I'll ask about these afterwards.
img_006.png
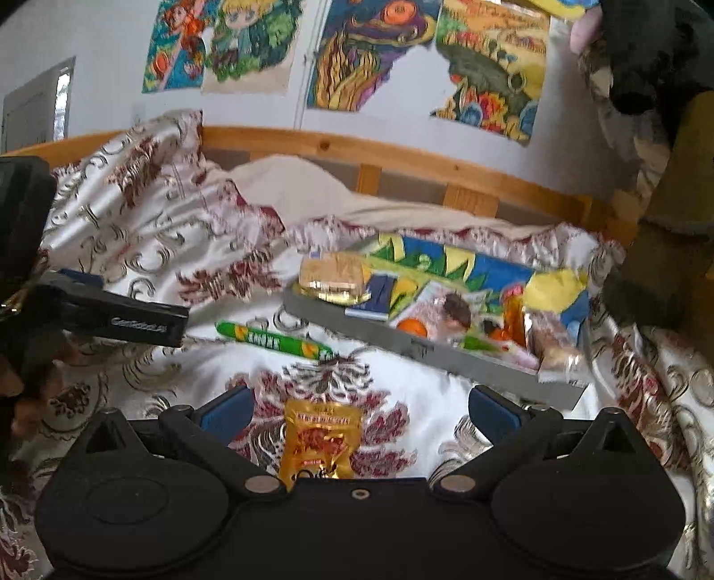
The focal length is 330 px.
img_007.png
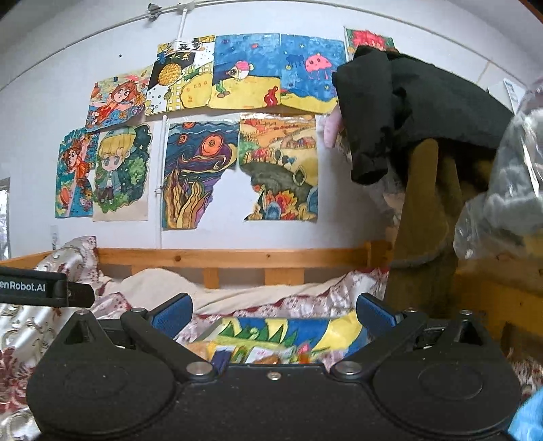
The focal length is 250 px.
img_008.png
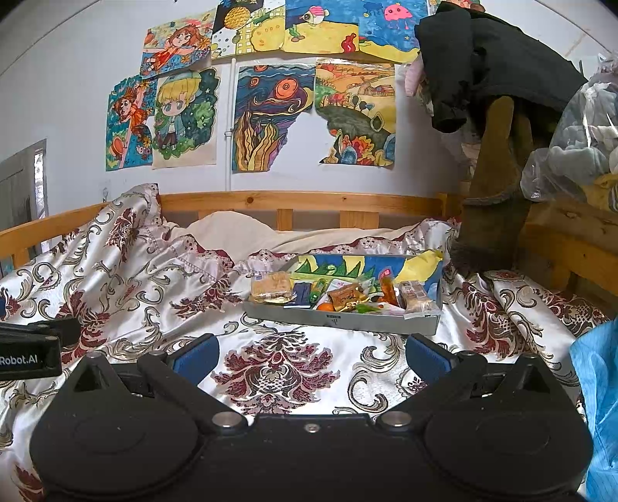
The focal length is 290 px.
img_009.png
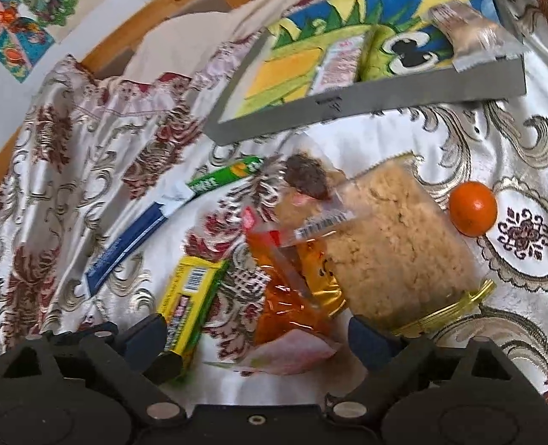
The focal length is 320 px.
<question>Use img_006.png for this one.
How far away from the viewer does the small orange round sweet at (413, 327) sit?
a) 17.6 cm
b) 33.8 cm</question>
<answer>b) 33.8 cm</answer>
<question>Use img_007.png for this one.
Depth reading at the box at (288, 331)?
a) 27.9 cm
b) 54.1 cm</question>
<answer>b) 54.1 cm</answer>
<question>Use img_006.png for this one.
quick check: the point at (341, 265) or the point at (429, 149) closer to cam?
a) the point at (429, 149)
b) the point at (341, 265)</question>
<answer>b) the point at (341, 265)</answer>
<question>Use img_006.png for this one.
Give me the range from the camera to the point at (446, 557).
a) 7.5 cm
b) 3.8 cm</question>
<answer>b) 3.8 cm</answer>
